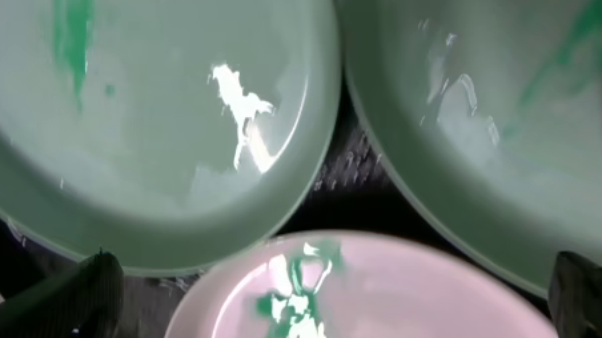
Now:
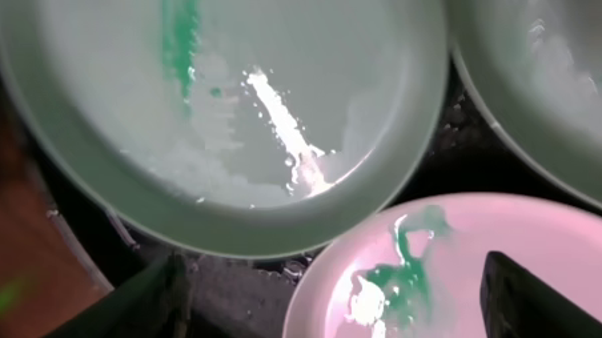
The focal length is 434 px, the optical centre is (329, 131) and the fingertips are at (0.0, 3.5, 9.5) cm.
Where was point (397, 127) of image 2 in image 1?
[293, 152]
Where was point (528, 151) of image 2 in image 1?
[420, 195]
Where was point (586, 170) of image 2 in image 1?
[481, 223]
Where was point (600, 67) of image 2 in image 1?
[503, 118]
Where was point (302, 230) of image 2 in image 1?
[191, 247]
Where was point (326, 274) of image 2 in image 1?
[215, 292]
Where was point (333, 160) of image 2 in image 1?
[227, 179]
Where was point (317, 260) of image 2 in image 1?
[202, 279]
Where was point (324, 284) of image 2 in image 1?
[212, 300]
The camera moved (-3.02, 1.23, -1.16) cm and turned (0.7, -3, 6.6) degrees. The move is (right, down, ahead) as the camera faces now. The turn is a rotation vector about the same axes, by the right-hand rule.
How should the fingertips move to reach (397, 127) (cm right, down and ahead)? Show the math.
Same point in image 1: (293, 152)
Lens distortion: small
Corrected for the turn = (293, 152) rotated by (-0.7, 3, -6.6) degrees = (319, 160)
Shift in x = 319 - 397 = -78 px
Pixels from centre = 319 - 329 = -10 px
Depth = (focal length × move right - pixels from centre × move ahead) / shift = (434 × (-3.02) - (-10) × (-1.16)) / (-78) = (-1310.68 - 11.6) / (-78) = -1322.28 / (-78) = 17.0 cm
Right of the camera = (x - centre x) × depth / focal length = (397 - 329) × 17.0 / 434 = 2.7 cm
Down from the camera = (y - centre y) × depth / focal length = (127 - 131) × 17.0 / 434 = -0.2 cm
Offset = (right, down, depth) - fingertips = (2.7, -0.2, 17.0) - (0.0, 3.5, 9.5) = (2.7, -3.7, 7.5) cm
Is that point where the fingertips would close? no
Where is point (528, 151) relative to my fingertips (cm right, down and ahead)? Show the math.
Same point in image 1: (420, 195)
Lens distortion: small
Corrected for the turn = (420, 195) rotated by (-0.7, 3, -6.6) degrees = (451, 189)
Shift in x = 451 - 528 = -77 px
Pixels from centre = 451 - 329 = 122 px
Depth = (focal length × move right - pixels from centre × move ahead) / shift = (434 × (-3.02) - 122 × (-1.16)) / (-77) = (-1310.68 - (-141.52)) / (-77) = -1169.16 / (-77) = 15.2 cm
Right of the camera = (x - centre x) × depth / focal length = (528 - 329) × 15.2 / 434 = 7.0 cm
Down from the camera = (y - centre y) × depth / focal length = (151 - 131) × 15.2 / 434 = 0.7 cm
Offset = (right, down, depth) - fingertips = (7.0, 0.7, 15.2) - (0.0, 3.5, 9.5) = (7.0, -2.8, 5.7) cm
Is that point where the fingertips would close? no
